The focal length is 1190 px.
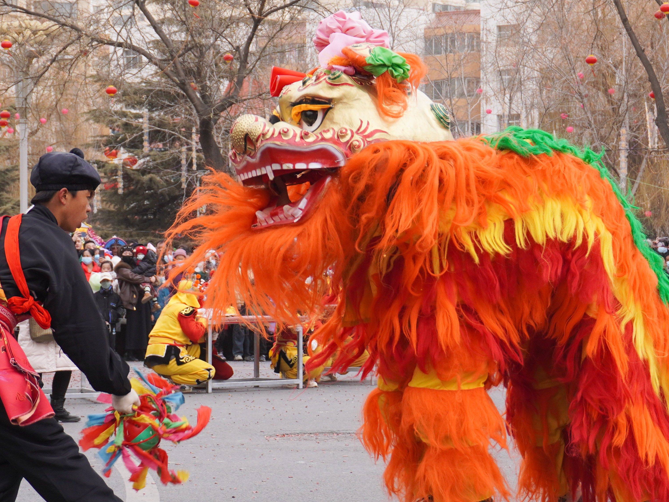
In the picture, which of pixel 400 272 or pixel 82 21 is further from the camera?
pixel 82 21

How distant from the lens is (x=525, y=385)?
527 centimetres

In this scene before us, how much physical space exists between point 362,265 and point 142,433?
3.74 feet

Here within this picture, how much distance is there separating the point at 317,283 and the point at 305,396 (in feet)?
23.0

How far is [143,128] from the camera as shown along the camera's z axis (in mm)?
27433

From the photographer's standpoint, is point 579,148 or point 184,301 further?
point 184,301

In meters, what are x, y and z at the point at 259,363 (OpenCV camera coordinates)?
(-0.93, 1.40, 14.80)

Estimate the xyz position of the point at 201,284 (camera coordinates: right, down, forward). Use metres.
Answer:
(-1.23, 0.31, 11.02)

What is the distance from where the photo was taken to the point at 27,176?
81.1 ft

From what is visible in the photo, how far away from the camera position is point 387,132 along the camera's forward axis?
5.13m

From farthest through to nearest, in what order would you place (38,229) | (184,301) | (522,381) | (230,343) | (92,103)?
(92,103)
(230,343)
(184,301)
(522,381)
(38,229)

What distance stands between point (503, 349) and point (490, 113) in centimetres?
2738

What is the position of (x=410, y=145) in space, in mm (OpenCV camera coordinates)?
(315, -438, 4904)

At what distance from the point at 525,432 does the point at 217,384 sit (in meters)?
7.83

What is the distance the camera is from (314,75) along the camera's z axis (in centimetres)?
524

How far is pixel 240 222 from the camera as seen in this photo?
5276 millimetres

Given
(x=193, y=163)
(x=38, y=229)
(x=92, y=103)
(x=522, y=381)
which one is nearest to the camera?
(x=38, y=229)

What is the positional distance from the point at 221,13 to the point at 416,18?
49.4ft

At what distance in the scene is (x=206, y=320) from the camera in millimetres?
10741

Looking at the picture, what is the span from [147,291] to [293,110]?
1119cm

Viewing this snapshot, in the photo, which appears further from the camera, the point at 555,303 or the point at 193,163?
the point at 193,163

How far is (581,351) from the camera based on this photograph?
16.2 feet

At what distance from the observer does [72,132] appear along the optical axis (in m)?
38.6
